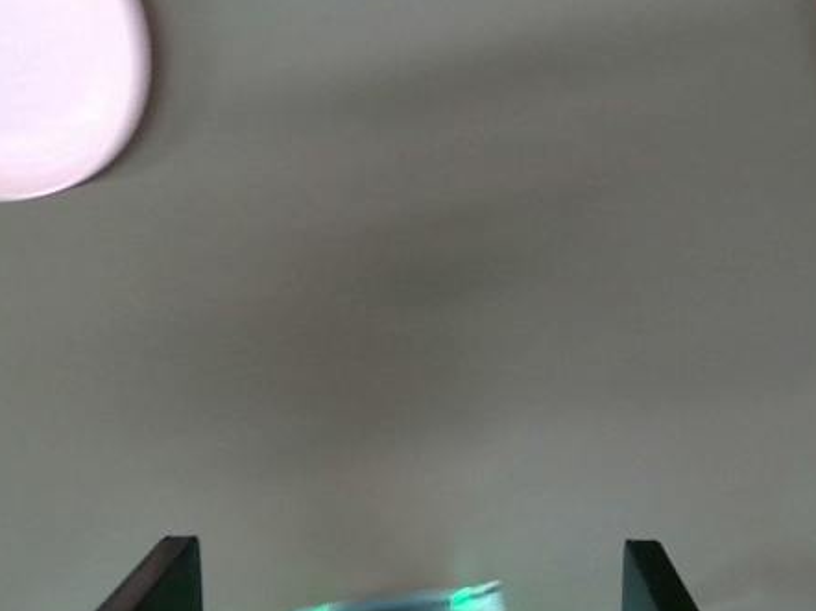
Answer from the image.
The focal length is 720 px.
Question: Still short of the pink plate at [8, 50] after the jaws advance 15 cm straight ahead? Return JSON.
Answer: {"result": true}

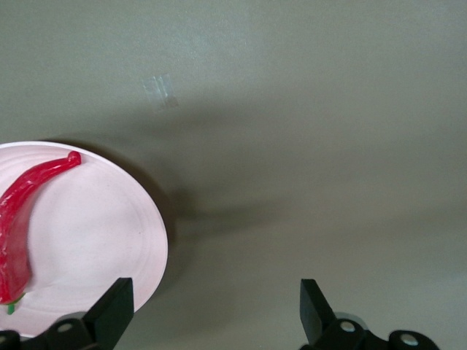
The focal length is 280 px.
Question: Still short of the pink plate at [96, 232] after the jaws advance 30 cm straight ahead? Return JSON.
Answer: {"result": false}

